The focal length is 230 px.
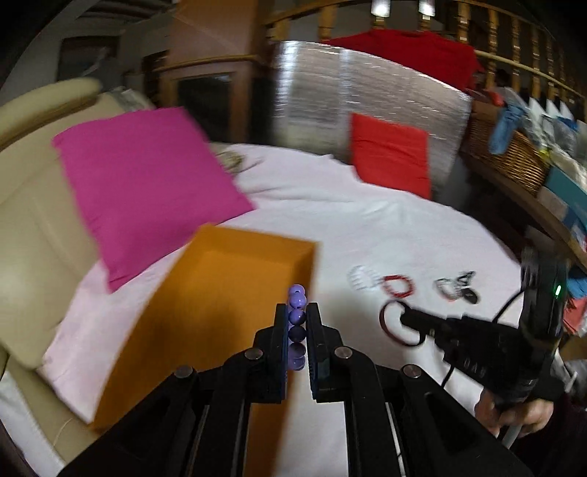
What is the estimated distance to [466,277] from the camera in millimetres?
429

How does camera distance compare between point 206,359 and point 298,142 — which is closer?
point 206,359

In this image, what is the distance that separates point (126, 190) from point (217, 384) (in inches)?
15.79

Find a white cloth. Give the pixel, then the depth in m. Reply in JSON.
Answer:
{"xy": [367, 228], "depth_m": 0.539}

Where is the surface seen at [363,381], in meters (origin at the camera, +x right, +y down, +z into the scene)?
(0.023, 0.042, 0.064)

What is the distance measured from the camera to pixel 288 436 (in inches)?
7.76

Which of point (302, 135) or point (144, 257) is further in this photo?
point (302, 135)

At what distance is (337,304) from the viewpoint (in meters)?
0.35

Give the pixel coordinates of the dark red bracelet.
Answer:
[398,323]

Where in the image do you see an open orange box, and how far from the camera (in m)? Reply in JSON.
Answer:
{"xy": [235, 279], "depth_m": 0.360}

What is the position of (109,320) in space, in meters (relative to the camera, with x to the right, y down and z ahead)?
(-0.304, 0.113, 0.270)

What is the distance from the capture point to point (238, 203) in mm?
527

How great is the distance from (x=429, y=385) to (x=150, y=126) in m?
0.58

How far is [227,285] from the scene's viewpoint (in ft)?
1.14

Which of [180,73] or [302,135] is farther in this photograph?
[302,135]

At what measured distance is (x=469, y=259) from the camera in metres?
0.49

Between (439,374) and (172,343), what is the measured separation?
39.2cm

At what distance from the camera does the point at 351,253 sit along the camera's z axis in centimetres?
45.5

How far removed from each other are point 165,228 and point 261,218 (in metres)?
0.24

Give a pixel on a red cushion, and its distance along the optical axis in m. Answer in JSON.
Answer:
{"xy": [393, 154], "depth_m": 0.870}

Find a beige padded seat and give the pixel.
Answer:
(33,206)

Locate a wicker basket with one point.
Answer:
(514,154)

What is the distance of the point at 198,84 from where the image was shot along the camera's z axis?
2.274 ft
